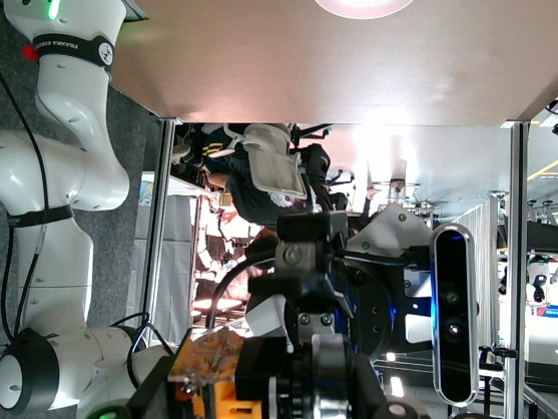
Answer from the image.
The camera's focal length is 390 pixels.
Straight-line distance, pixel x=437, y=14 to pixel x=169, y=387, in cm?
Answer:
Around 79.9 centimeters.
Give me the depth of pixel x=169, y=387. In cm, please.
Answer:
Around 14.0 centimeters.
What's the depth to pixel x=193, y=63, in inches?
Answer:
Around 38.9 inches.
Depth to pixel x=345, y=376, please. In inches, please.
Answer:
Around 5.1 inches.
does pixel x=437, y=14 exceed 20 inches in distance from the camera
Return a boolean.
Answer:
True
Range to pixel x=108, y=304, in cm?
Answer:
Around 123.7 centimeters.
